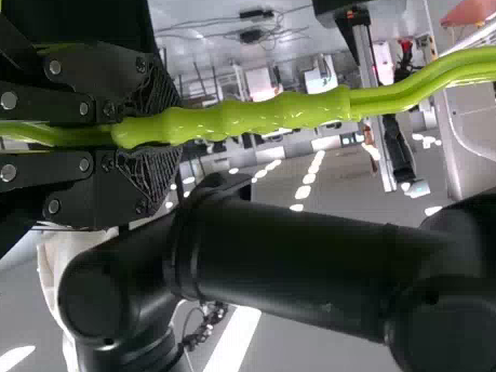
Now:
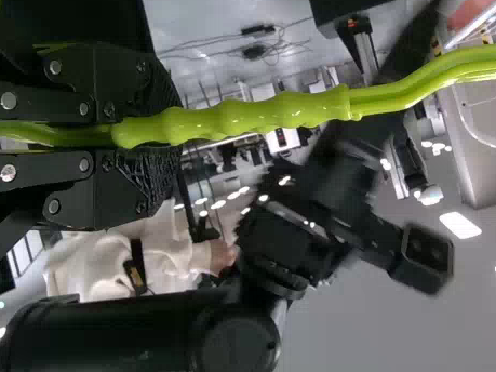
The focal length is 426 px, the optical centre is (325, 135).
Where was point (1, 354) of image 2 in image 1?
moved
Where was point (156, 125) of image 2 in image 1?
moved
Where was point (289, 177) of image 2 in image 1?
moved
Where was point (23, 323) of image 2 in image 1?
moved
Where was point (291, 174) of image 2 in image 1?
moved
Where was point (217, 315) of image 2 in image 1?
moved
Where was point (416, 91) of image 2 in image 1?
moved
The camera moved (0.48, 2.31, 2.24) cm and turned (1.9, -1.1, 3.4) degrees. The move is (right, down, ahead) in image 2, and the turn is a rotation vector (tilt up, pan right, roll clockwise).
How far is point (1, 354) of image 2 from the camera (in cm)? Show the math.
Same point in image 1: it moved, so can't triangulate
Estimated depth ≈ 33.7 cm
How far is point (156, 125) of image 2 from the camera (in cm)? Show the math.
Same point in image 1: it moved, so can't triangulate
Estimated depth ≈ 16.3 cm
